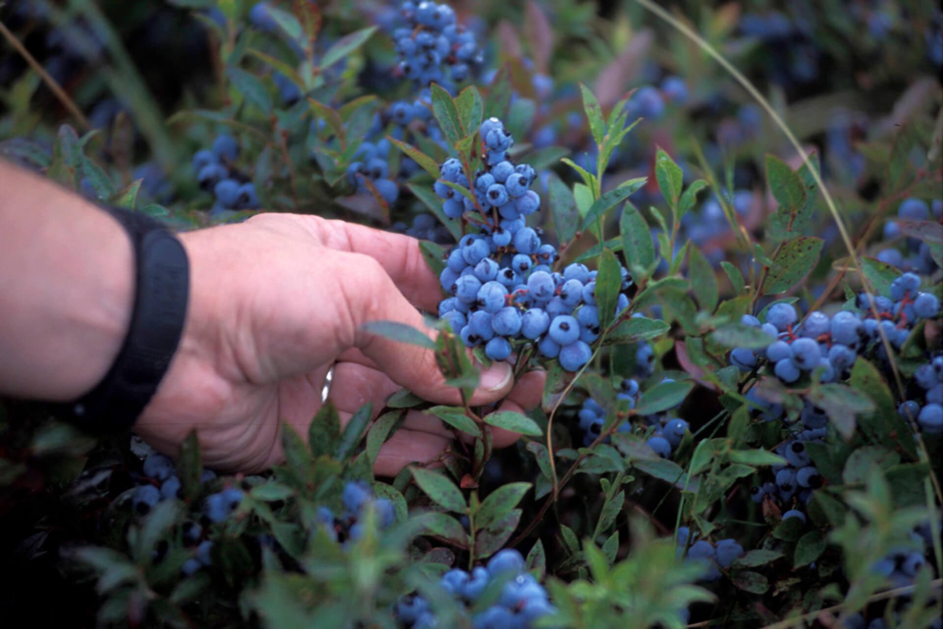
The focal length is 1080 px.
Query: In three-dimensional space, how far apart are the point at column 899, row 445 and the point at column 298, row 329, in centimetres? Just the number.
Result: 18.0
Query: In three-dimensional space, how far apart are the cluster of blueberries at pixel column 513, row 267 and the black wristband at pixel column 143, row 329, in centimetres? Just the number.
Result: 11.4
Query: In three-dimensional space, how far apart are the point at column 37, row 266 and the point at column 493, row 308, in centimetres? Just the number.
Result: 13.3
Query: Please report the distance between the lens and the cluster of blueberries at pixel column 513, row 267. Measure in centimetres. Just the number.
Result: 34.0
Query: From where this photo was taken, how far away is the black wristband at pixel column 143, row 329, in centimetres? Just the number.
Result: 31.8
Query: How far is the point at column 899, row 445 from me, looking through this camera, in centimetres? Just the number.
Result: 31.1
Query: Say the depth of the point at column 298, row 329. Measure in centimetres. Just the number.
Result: 32.6
